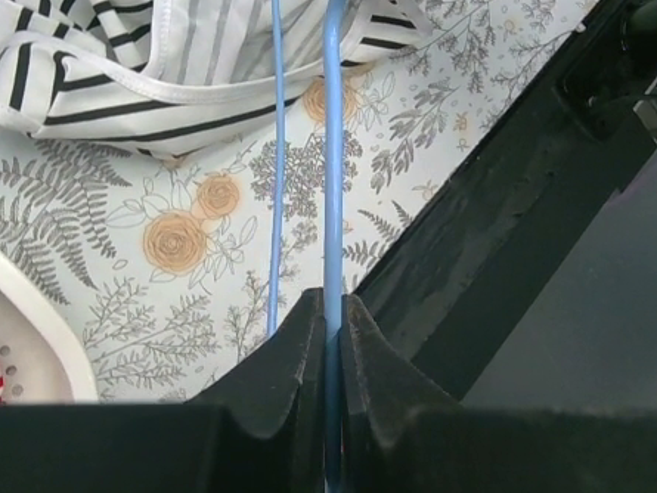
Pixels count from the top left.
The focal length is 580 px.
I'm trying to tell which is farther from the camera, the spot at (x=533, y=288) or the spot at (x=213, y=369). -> spot at (x=533, y=288)
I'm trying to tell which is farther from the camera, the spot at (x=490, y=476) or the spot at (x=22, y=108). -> spot at (x=22, y=108)
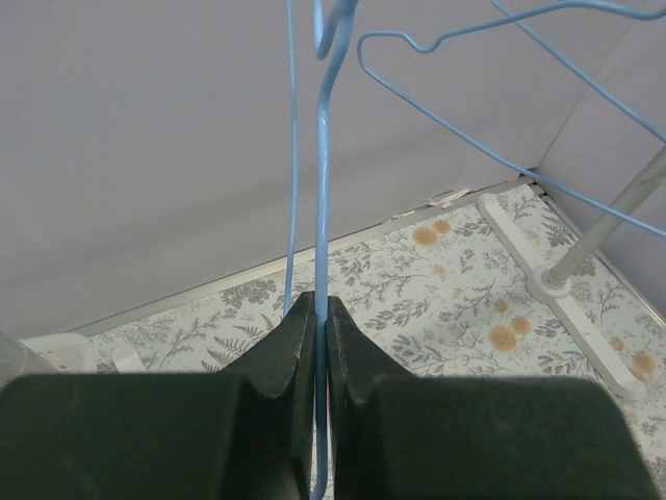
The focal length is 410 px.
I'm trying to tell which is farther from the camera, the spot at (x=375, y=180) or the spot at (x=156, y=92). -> spot at (x=375, y=180)
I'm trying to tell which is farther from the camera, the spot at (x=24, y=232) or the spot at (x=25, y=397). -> spot at (x=24, y=232)
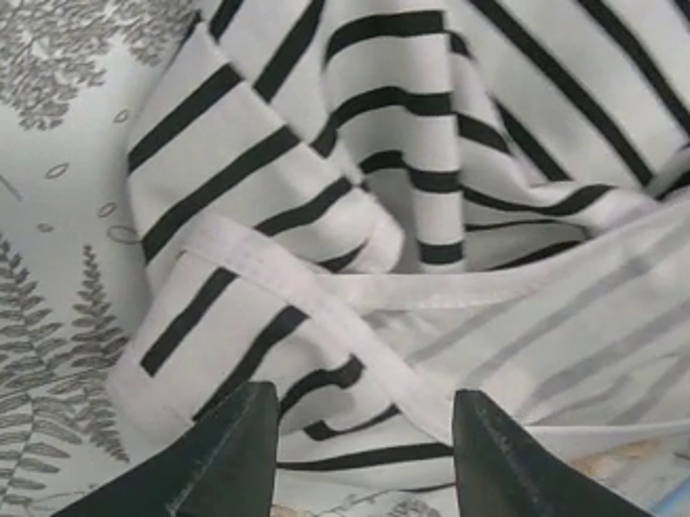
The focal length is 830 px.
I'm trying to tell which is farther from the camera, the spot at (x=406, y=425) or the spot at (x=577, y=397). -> spot at (x=577, y=397)
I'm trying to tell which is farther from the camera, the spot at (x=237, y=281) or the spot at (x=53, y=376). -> spot at (x=53, y=376)
